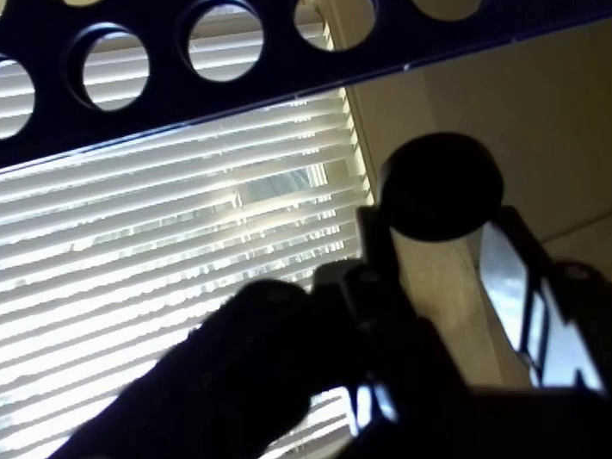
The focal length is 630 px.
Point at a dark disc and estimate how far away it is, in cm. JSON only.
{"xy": [442, 181], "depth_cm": 16.7}
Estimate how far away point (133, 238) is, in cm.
69.5
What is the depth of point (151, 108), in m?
0.188
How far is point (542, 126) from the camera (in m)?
0.948
